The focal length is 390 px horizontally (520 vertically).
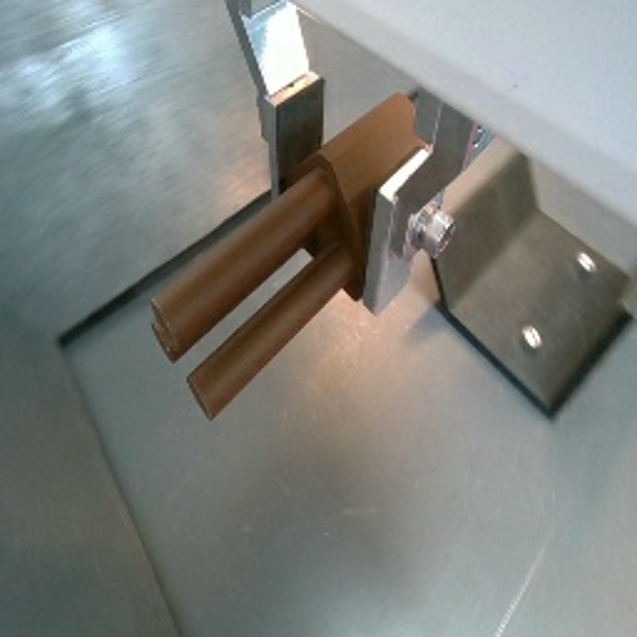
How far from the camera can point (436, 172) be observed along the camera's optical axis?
0.360 ft

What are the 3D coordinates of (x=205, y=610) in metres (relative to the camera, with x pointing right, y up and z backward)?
(-0.049, -0.102, -0.180)

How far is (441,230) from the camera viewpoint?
0.361 ft

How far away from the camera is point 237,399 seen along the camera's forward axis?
23.2cm

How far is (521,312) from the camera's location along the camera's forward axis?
25.8 cm

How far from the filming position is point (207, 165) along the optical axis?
0.28 metres

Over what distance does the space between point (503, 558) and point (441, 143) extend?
166mm

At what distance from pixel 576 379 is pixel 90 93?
1.037 ft

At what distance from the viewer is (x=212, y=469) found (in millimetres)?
212

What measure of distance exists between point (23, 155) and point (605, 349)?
329 millimetres

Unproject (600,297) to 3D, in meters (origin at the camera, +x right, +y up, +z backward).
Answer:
(0.198, 0.012, -0.264)

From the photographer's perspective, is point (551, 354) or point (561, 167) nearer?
point (561, 167)

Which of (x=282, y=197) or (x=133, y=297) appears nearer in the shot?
(x=282, y=197)

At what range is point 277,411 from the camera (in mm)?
229

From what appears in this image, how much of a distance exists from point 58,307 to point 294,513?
6.82 inches

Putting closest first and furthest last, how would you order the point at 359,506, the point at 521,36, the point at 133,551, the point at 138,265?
the point at 521,36, the point at 133,551, the point at 359,506, the point at 138,265

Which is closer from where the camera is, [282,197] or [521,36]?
[521,36]

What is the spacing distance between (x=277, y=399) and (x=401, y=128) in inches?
5.48

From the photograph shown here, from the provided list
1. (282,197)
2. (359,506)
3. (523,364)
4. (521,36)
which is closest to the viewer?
(521,36)

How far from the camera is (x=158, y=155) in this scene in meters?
0.27

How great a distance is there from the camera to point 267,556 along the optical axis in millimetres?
192

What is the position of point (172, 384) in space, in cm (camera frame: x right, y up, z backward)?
(-8.4, -2.9, -23.6)

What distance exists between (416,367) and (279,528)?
111 millimetres
